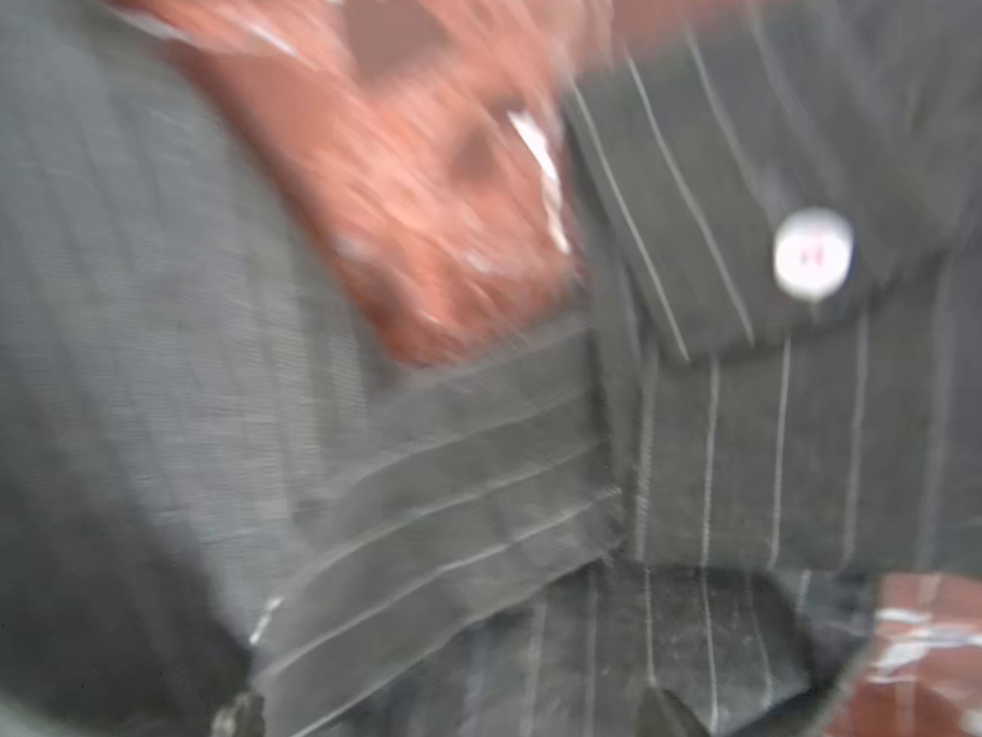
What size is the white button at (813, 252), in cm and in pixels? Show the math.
Actual size ≈ 1.7 cm
Endpoints: (813, 208), (813, 303)
Size in the image = 303 − 208 = 95 px
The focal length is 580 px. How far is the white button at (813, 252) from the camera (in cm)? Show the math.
Distance = focal length × actual size / size in the image = 580 × 1.7 / 95 = 10.4 cm
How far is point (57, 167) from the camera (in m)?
0.14
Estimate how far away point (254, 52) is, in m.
0.14
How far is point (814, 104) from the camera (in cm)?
11.0
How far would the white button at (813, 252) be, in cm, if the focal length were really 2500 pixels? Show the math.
Distance = focal length × actual size / size in the image = 2500 × 1.7 / 95 = 44.7 cm
